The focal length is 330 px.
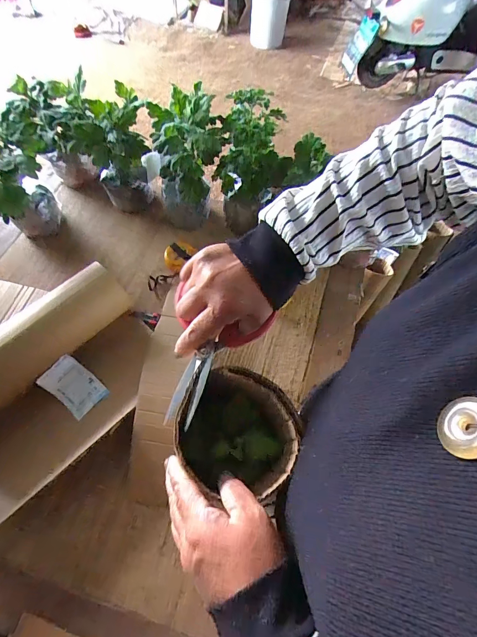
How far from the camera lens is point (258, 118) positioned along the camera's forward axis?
2.264 feet

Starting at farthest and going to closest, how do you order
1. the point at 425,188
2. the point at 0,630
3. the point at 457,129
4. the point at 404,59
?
the point at 404,59 → the point at 0,630 → the point at 425,188 → the point at 457,129

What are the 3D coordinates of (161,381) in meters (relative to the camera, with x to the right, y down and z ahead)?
(-0.147, 0.121, 0.623)

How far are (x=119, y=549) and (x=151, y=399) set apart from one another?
255 mm

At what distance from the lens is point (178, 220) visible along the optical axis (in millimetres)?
828

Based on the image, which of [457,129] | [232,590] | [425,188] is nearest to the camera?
[232,590]

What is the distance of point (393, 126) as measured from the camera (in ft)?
1.02

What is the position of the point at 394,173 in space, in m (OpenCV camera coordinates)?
(0.142, -0.132, 0.298)

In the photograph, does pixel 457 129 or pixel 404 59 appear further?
pixel 404 59

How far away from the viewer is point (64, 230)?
2.650ft

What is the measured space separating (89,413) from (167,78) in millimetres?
1946

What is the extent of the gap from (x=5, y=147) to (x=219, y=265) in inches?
24.86

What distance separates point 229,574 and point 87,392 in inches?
20.39

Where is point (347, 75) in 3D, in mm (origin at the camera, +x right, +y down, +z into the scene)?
(762, -1700, 2294)

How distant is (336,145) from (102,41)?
161.7 cm

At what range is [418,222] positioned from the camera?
1.073ft

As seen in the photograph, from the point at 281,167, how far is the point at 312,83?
2.19 metres

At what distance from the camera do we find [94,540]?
570 millimetres

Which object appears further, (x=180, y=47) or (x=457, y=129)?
(x=180, y=47)

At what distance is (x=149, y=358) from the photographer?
26.04 inches

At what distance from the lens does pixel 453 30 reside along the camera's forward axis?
1.81 metres

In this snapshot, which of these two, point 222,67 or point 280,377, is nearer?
point 280,377

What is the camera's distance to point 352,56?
79.89 inches
